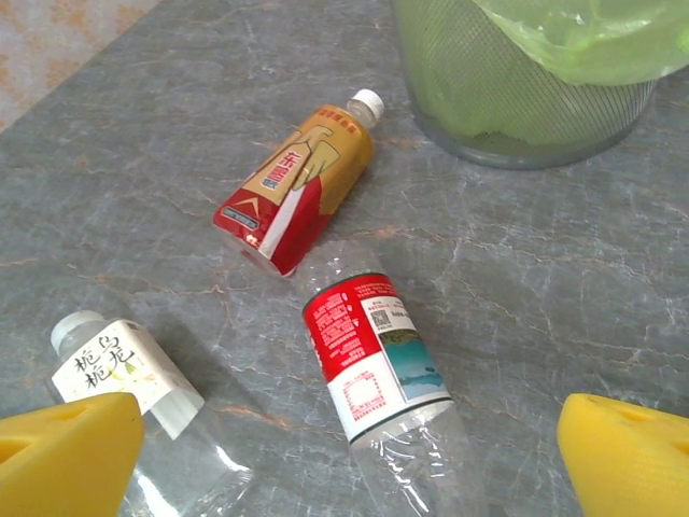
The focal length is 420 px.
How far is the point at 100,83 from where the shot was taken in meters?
0.564

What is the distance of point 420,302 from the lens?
318 millimetres

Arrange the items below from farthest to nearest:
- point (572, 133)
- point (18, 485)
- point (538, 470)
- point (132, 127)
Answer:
point (132, 127), point (572, 133), point (538, 470), point (18, 485)

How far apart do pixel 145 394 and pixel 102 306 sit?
146 mm

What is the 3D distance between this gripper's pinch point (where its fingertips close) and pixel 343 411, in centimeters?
15.9

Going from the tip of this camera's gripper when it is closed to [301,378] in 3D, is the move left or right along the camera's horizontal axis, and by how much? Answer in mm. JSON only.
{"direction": "left", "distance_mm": 35}

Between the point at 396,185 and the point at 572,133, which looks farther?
the point at 396,185

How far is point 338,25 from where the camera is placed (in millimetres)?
516

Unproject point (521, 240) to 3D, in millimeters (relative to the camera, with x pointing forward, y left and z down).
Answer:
(326, -134, -11)

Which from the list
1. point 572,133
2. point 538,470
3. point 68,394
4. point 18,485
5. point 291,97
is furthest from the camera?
point 291,97

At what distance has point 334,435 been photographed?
0.283m

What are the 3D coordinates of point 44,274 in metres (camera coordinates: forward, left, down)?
(0.413, 0.301, 0.019)

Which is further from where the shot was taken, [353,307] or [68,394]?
[68,394]

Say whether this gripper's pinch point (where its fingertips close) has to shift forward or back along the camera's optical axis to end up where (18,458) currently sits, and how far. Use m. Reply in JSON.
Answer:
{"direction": "back", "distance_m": 0.029}

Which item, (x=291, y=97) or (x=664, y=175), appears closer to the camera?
(x=664, y=175)

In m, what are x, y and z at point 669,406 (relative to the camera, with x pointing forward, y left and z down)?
(0.252, -0.194, 0.092)

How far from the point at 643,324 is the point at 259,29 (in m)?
0.537

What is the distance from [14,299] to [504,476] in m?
0.454

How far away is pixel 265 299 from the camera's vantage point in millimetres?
347

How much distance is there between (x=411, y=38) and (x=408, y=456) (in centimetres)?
28.3

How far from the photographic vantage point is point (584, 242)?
31.4 centimetres

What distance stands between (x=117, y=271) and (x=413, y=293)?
0.277 m

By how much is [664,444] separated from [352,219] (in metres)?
0.311

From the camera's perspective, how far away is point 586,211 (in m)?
0.326

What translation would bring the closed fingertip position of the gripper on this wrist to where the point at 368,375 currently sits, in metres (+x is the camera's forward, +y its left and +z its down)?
(0.145, -0.011, 0.033)

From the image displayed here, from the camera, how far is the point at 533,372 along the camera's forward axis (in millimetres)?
277

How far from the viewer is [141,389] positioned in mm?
275
